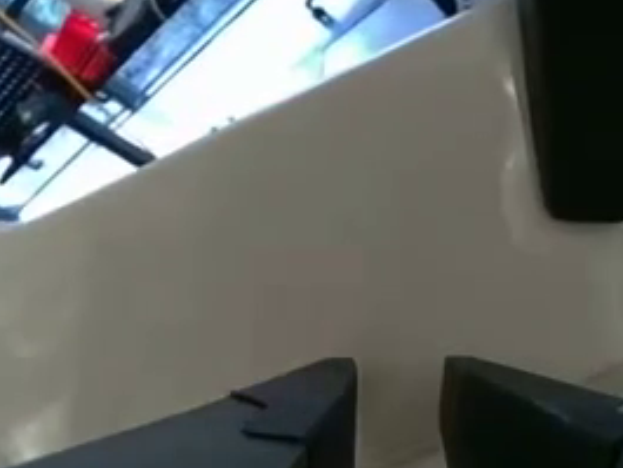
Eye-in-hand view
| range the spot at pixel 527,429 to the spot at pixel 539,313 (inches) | 1.3 |
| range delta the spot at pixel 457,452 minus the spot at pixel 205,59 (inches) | -142.3 |
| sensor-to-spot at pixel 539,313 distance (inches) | 4.3 |
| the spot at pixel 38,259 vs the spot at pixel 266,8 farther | spot at pixel 266,8 |
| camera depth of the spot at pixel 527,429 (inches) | 3.2 |
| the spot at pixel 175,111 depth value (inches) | 143.2 |
